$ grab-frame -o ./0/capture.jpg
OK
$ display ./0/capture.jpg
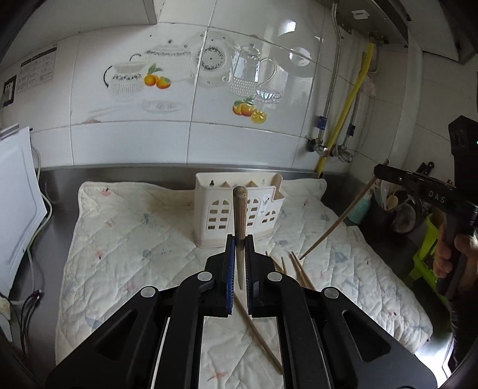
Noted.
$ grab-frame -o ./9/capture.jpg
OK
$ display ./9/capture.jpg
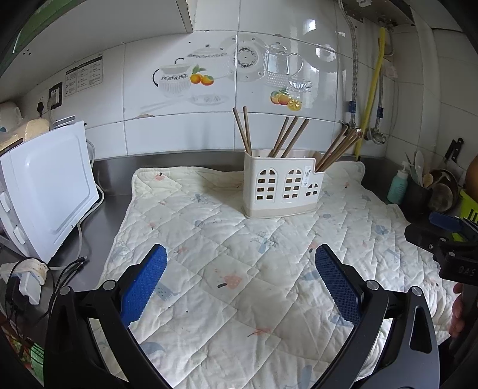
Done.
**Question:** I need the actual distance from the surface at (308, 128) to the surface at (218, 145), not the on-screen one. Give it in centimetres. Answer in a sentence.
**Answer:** It's about 28.7 cm.

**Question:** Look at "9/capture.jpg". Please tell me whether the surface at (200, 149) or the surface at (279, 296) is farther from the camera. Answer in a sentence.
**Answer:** The surface at (200, 149) is the more distant one.

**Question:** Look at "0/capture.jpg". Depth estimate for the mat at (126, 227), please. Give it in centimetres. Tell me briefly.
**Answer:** 35.8 cm from the camera.

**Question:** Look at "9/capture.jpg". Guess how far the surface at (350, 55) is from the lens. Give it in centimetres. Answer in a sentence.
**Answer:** It's about 41.7 cm away.

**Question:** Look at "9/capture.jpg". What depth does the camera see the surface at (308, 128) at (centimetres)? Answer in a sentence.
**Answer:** Its depth is about 53.1 cm.

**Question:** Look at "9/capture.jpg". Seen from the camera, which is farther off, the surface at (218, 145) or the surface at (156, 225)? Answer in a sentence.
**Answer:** That would be the surface at (218, 145).

